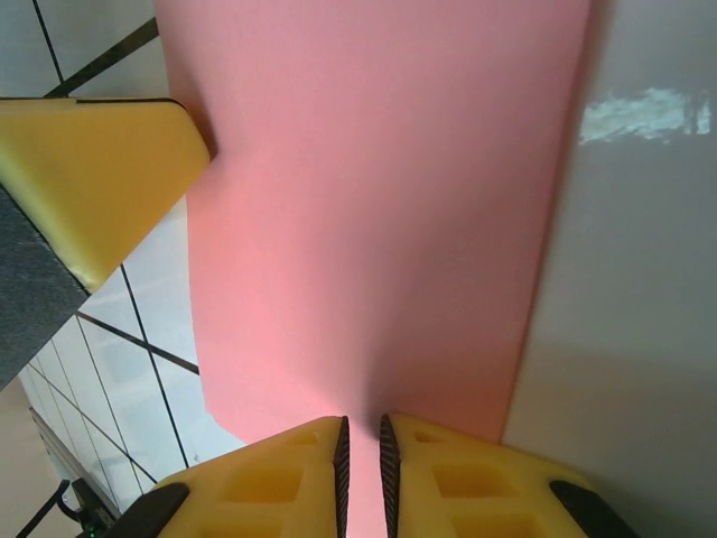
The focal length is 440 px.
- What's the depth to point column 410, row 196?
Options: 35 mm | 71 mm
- 71 mm
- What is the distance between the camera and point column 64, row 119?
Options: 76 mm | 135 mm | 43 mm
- 76 mm
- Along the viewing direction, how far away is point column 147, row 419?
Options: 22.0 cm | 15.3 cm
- 22.0 cm
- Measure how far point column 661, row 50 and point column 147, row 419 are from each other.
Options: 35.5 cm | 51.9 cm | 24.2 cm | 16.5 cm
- 24.2 cm
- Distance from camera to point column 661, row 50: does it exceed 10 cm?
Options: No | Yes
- No
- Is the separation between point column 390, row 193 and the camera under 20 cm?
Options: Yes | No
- Yes
